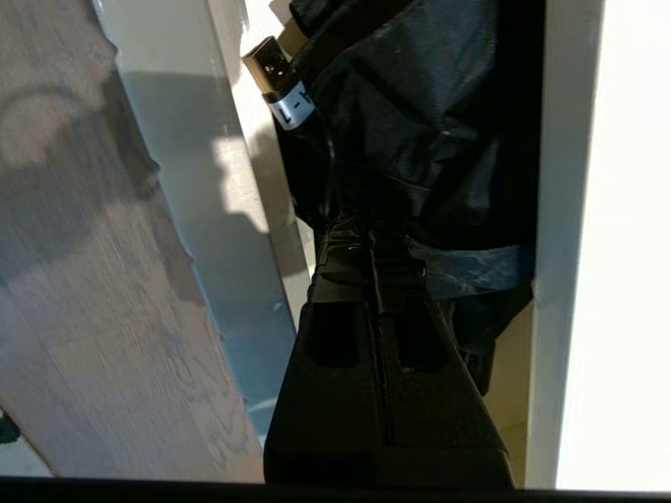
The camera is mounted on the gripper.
(1) Based on this photo, what's the distance between point (x=64, y=70) and point (x=24, y=340)? Use centimetres. Round it. Number only.
Solution: 32
(2) Give the 3D distance separating point (x=22, y=61) and point (x=59, y=209). Use centimetres. Round it. Number only.
Solution: 15
(3) Find the depth of point (x=59, y=209). Use centimetres. Round it. Number only.
Solution: 48
